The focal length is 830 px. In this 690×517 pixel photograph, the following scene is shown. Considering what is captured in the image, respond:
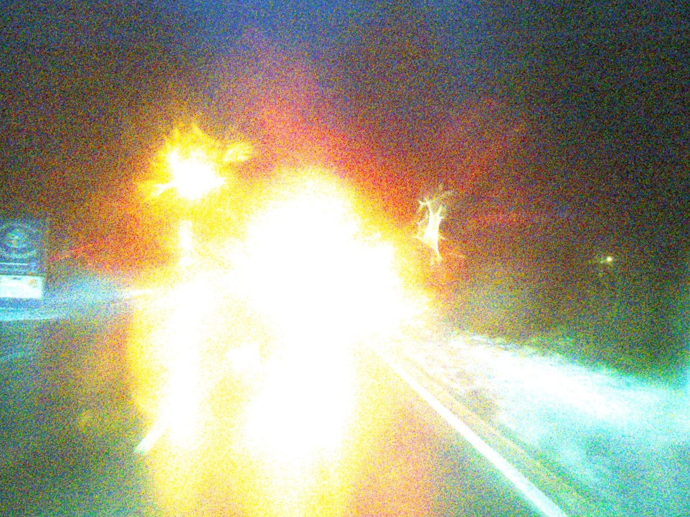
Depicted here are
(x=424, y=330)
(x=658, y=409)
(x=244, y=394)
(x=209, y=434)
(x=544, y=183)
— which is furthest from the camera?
(x=544, y=183)

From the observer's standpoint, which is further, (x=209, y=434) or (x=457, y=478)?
(x=209, y=434)

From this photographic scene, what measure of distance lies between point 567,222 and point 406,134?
44908 mm

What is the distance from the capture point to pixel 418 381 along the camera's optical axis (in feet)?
38.1

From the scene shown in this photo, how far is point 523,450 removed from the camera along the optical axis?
710cm

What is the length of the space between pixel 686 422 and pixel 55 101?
42008 millimetres

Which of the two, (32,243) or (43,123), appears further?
(43,123)

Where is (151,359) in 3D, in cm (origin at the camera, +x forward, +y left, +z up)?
(1357, 320, -159)

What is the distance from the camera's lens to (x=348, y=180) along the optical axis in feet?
238

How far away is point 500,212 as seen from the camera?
133 ft

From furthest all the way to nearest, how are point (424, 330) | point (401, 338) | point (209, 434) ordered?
point (424, 330), point (401, 338), point (209, 434)

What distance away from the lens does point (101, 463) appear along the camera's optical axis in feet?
21.2

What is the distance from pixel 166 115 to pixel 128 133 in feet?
8.16

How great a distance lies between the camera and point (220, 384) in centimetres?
1081

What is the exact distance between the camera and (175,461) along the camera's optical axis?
6.70 metres

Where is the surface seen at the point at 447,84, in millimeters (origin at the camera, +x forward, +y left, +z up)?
(19923, -2438, 3941)

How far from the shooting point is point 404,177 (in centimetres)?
7005

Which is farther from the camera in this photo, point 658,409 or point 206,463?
point 658,409

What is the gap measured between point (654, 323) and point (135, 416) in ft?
16.8

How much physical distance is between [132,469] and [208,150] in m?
39.0

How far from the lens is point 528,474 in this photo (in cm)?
655

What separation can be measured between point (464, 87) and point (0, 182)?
33.6 metres

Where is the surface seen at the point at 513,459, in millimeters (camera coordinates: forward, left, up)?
(6884, -1389, -1585)
